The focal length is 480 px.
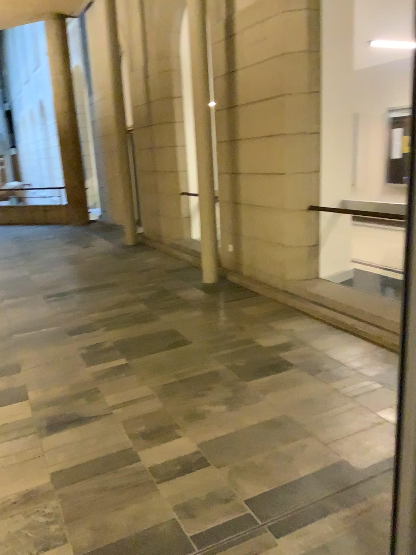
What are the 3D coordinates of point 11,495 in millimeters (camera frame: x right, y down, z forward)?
(-945, 1042, 2292)

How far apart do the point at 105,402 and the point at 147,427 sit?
0.44 m

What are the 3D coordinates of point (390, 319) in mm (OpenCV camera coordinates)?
(1555, 362, 4081)

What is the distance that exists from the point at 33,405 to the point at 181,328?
1.54m

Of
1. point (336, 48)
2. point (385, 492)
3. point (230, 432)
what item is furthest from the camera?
point (336, 48)

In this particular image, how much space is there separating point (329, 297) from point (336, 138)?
5.55 ft

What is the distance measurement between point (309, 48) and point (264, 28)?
1.69 ft

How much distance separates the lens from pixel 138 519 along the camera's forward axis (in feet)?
6.90

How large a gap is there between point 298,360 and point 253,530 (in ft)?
5.63

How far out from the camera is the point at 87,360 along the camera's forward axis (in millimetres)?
3754

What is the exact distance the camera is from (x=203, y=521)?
2070mm

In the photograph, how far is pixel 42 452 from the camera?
2606 millimetres

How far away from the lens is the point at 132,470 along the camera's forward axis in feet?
7.96

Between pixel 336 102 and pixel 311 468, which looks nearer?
pixel 311 468

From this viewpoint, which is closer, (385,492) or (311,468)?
(385,492)

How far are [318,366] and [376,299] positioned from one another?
4.63 ft

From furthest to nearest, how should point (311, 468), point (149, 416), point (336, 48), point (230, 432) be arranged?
point (336, 48) > point (149, 416) > point (230, 432) > point (311, 468)

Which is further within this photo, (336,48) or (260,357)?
(336,48)

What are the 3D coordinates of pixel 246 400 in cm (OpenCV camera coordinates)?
(25, 79, 305)

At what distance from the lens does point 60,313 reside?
191 inches

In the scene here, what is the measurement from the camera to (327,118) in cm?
486

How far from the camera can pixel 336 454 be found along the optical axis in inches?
97.2

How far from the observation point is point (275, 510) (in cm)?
211
